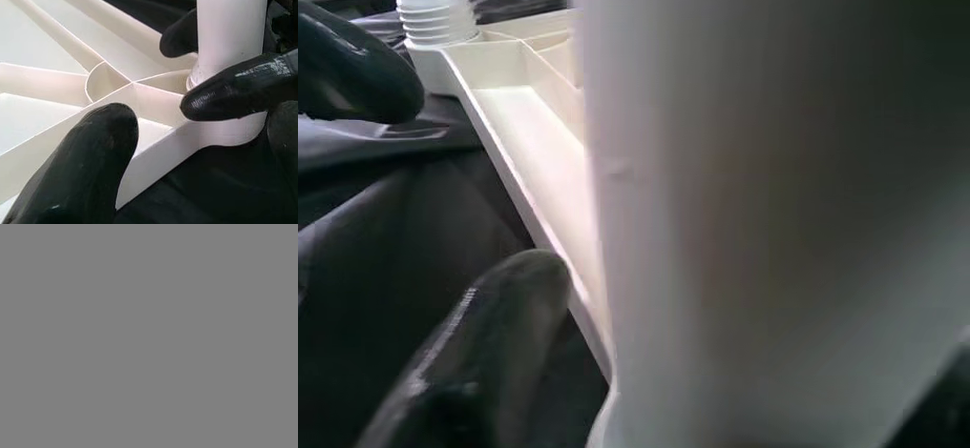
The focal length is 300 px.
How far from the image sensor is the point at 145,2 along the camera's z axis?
340 millimetres

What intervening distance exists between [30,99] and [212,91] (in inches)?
5.92

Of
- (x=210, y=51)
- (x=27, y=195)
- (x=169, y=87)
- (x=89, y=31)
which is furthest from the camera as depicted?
(x=89, y=31)

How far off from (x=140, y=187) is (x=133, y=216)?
1.4cm

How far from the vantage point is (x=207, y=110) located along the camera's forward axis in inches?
4.67

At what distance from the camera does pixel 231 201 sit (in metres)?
0.152

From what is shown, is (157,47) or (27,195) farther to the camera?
(157,47)

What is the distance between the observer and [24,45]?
273 millimetres

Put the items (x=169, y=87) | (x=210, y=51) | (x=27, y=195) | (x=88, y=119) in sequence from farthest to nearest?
1. (x=169, y=87)
2. (x=210, y=51)
3. (x=88, y=119)
4. (x=27, y=195)

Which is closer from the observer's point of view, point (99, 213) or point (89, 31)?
point (99, 213)

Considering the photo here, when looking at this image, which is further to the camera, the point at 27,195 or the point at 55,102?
the point at 55,102

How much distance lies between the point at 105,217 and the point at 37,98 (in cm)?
17.0

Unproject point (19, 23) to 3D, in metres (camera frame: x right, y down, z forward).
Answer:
(-0.128, -0.089, 0.307)

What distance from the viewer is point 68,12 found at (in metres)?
0.310

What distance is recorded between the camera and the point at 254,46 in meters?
0.130

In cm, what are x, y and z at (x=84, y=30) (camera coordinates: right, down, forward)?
(-5.8, -7.6, 28.1)

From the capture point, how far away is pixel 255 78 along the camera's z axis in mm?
112

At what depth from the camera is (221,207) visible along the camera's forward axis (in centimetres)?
15.0

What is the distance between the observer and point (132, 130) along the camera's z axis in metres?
0.089

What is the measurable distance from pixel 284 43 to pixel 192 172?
85mm

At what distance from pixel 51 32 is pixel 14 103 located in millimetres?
86

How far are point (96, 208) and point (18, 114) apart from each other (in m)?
0.167

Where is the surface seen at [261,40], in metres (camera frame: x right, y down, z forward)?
(0.052, -0.033, 0.132)
